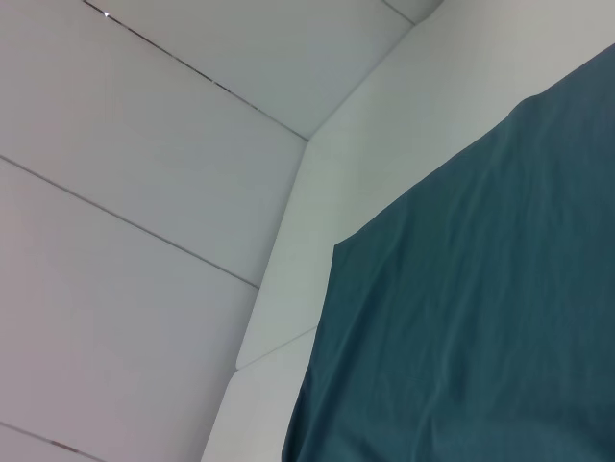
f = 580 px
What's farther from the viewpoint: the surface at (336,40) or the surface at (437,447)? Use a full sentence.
Depth comparison of the surface at (336,40) and the surface at (437,447): the farther is the surface at (336,40).
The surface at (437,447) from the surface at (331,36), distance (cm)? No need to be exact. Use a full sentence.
Taking depth into account, the surface at (437,447) and the surface at (331,36) are 86 cm apart.
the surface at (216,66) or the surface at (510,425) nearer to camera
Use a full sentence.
Between the surface at (216,66) and the surface at (510,425), the lens is nearest to the surface at (510,425).
